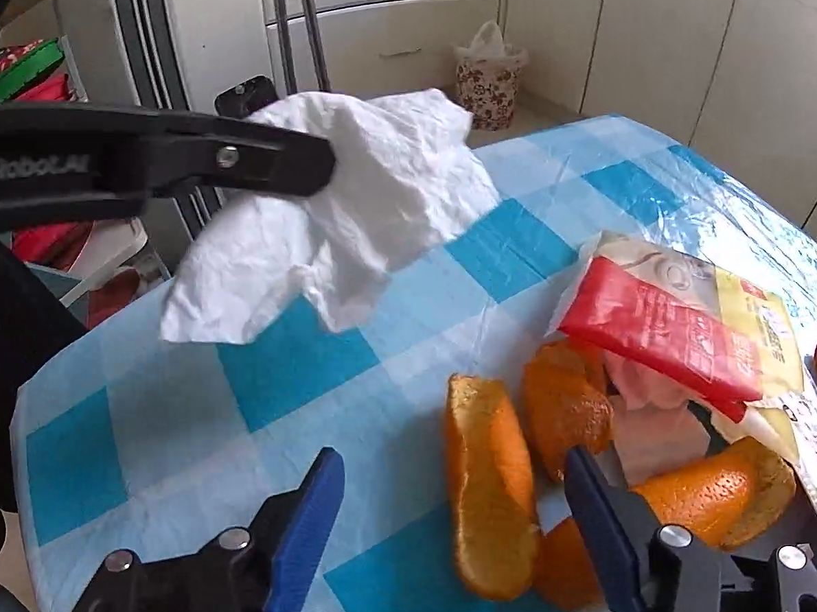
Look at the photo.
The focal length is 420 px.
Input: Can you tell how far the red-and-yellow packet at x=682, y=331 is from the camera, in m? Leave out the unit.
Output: 0.136
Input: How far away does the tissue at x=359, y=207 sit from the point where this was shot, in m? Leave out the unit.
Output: 0.119
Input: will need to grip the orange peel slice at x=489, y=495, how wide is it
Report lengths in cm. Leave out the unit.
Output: 2.5
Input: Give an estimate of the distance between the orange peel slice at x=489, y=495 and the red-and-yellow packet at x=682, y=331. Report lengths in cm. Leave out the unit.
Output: 8.9
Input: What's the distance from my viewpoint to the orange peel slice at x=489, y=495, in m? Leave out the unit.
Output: 0.114
